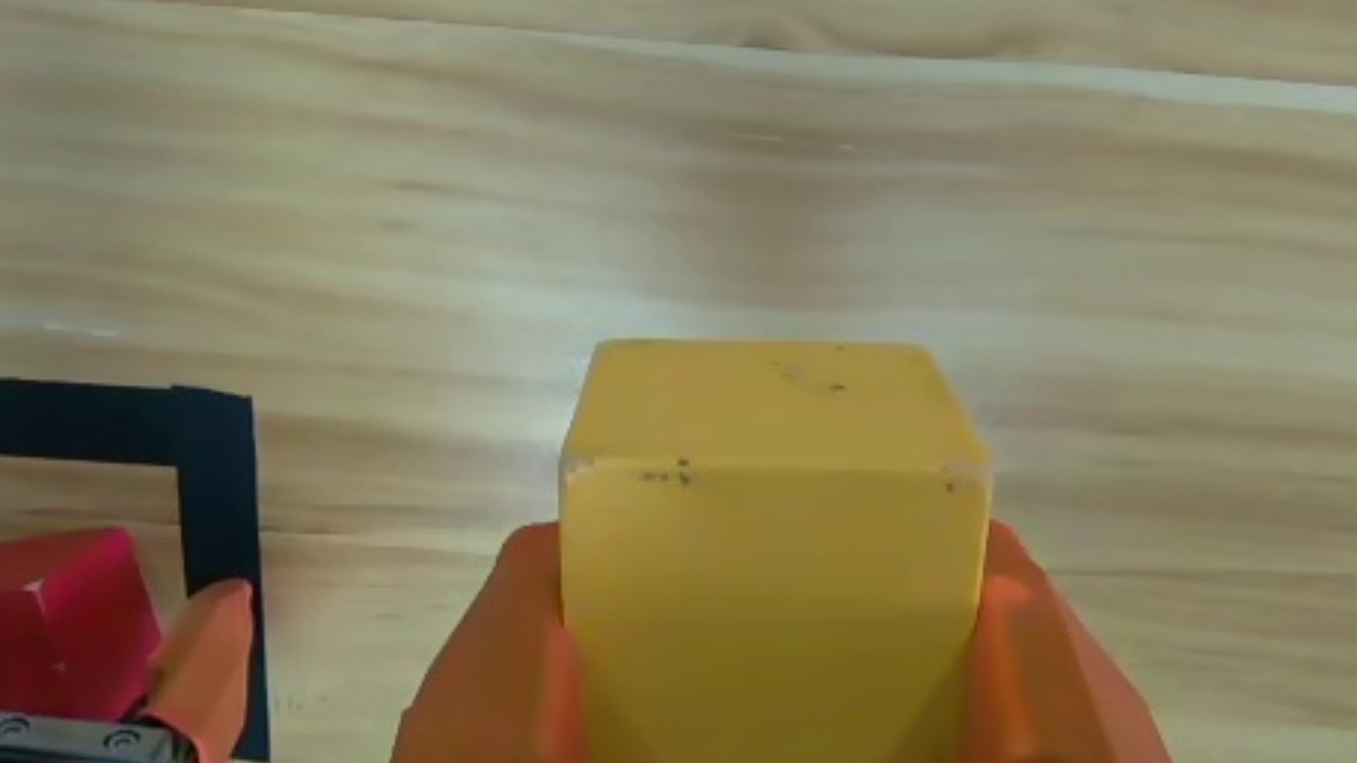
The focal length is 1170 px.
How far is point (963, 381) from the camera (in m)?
0.277
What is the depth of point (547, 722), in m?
0.105
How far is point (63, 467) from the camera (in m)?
0.288
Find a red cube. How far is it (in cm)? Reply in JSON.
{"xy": [54, 601], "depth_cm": 26.0}
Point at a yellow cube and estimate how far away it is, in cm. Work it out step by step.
Position in the image: (776, 541)
Opposite edges: (561, 568), (980, 575)
Span in pixels = √((980 − 561)² + (575 − 568)²) = 419 px
Physical span ≈ 4.1 cm
Depth = focal length × physical span ÷ span in pixels = 1170 × 4.1 ÷ 419 = 11.4 cm
